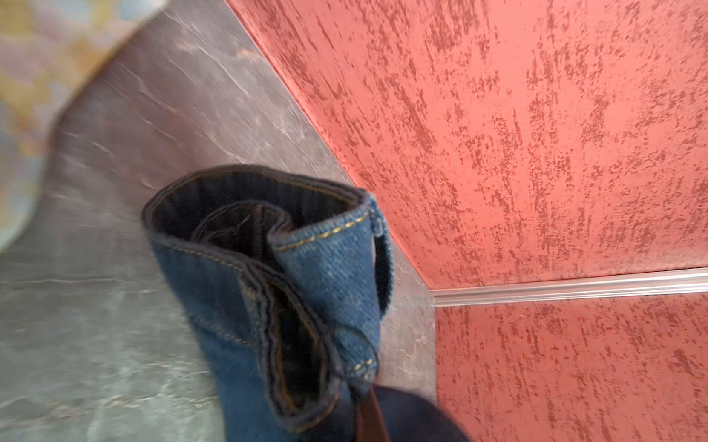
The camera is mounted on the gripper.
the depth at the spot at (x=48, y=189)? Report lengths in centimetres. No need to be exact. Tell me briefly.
The distance between the lens and the spot at (x=48, y=189) is 15 centimetres.
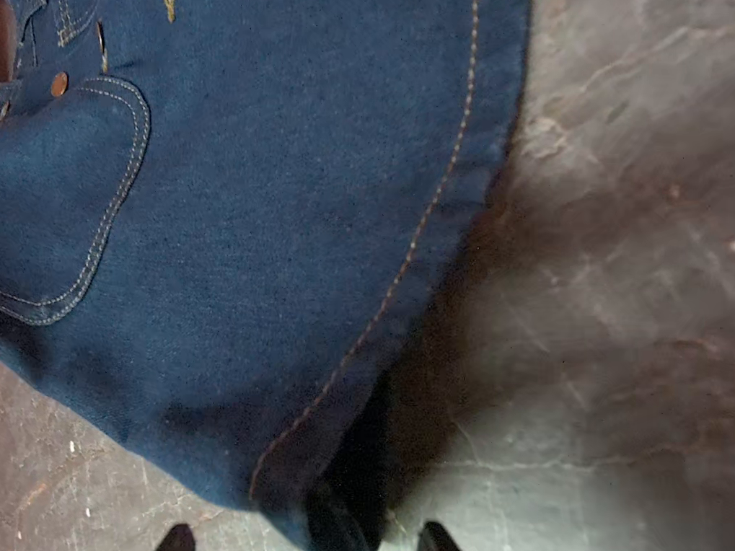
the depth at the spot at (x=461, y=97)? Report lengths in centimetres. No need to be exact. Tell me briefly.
The distance between the lens and the spot at (x=461, y=97) is 13 centimetres.
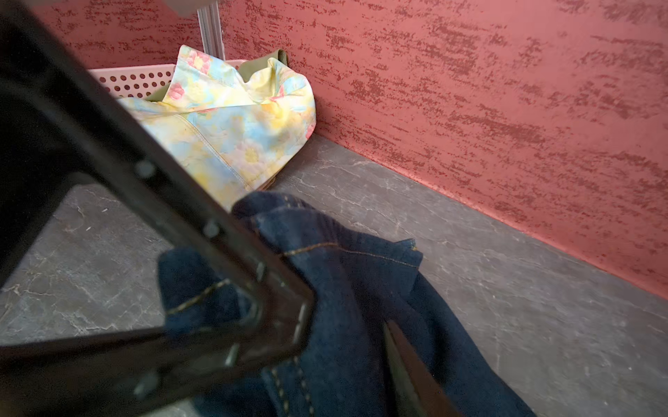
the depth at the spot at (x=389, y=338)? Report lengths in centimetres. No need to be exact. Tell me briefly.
The distance between the lens and the spot at (x=389, y=338) is 8 centimetres.
